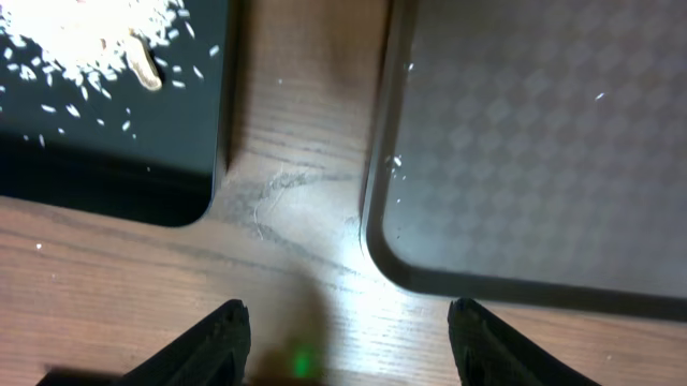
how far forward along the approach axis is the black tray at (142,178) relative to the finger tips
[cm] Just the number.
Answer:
13.0
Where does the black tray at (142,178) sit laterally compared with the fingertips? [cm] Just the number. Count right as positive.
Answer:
-12.8
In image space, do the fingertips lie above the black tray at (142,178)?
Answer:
no
